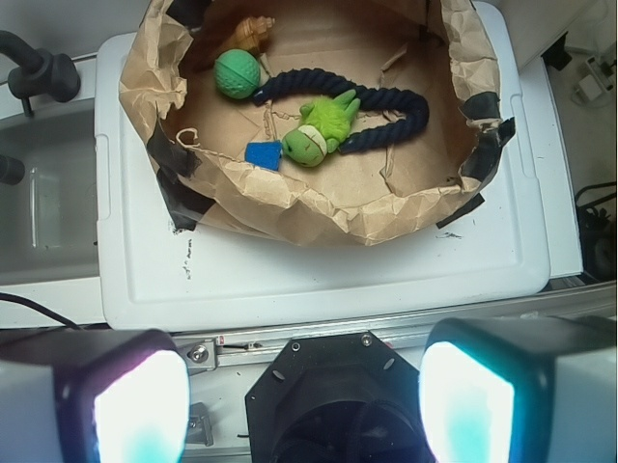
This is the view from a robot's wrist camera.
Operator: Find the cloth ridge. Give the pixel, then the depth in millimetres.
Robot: This image doesn't seem to have a cloth ridge in it.
Operator: How distant is the surface at (195, 114) from the surface at (431, 138)?
Robot: 216 millimetres.
Operator: quick q: the seashell under 410 millimetres from the cam?
Robot: Yes.
